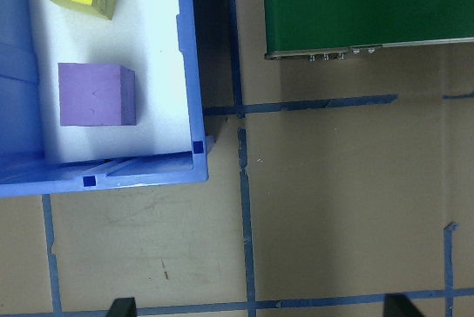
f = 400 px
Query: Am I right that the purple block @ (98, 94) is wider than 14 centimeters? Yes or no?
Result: No
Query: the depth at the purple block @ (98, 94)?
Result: Close to 380 millimeters.
